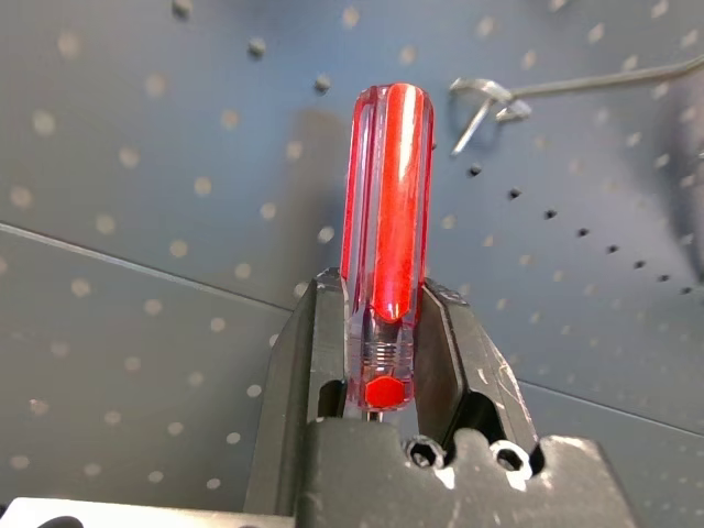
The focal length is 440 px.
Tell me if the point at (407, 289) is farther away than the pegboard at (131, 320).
no
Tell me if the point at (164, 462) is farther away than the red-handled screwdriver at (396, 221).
yes
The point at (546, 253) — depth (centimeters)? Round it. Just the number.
22
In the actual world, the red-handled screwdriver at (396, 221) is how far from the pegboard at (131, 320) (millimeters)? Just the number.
112
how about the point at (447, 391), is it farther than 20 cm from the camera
no
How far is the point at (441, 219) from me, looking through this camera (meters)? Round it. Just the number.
0.20
